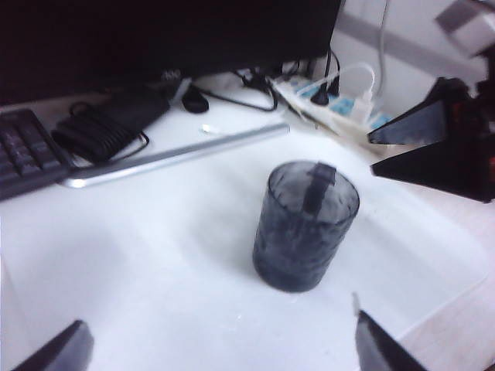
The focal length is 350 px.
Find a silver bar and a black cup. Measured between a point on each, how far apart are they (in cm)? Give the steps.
Silver bar: at (81, 178), depth: about 37.5 cm
Black cup: at (310, 202), depth: about 30.9 cm
Offset in the image plane: about 23.4 cm
Depth offset = 37.5 - 30.9 = 6.6 cm
Total distance = sqrt(offset in the image plane^2 + depth offset^2) = sqrt(23.4^2 + 6.6^2) = 24.3 cm
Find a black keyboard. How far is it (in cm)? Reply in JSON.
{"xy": [33, 164], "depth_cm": 35.3}
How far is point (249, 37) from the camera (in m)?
0.445
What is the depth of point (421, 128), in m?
0.329
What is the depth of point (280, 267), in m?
0.296
